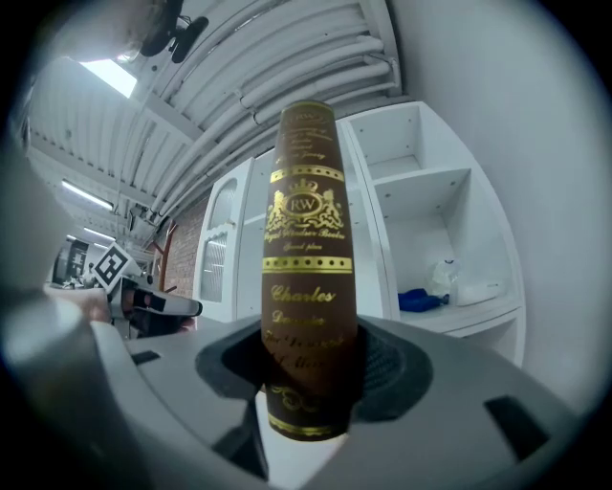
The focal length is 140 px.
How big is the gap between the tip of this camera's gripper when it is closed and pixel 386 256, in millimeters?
215

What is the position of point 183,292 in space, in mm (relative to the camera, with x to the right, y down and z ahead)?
(-1342, 507, 1189)

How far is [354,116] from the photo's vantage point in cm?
39.6

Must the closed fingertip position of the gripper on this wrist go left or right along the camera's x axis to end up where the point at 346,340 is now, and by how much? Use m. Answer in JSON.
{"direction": "right", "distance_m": 0.027}

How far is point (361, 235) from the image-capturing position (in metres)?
0.516

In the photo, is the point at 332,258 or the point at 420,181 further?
the point at 420,181

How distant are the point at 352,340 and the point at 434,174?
0.380 metres

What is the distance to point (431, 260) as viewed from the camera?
1.286 feet

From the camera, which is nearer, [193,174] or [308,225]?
[308,225]

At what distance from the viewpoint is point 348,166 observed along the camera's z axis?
606 mm

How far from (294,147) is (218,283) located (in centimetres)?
50.6

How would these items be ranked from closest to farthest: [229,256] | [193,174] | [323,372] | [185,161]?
[323,372], [229,256], [185,161], [193,174]

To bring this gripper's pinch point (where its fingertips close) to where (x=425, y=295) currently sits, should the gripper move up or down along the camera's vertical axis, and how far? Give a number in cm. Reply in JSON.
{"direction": "down", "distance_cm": 7.9}

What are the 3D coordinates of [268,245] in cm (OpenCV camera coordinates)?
(-2.5, 0.1, 8.4)

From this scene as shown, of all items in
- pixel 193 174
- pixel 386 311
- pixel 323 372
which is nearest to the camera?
pixel 323 372

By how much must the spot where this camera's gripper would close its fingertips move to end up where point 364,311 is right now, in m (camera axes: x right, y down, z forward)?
(0.190, 0.175, 0.341)

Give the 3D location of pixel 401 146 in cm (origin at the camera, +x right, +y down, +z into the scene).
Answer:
(37.8, -40.8, 47.8)

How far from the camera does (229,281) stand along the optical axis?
39.7 cm

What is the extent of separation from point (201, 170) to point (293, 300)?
1796 mm

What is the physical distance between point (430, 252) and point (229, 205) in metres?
0.767

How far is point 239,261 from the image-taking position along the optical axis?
0.425 metres

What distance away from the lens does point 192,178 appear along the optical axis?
1274 millimetres

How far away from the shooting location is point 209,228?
0.558 m

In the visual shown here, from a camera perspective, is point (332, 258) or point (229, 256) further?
point (229, 256)

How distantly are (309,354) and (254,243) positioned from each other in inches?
18.95

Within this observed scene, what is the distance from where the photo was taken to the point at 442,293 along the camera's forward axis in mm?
267

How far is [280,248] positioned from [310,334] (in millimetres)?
48
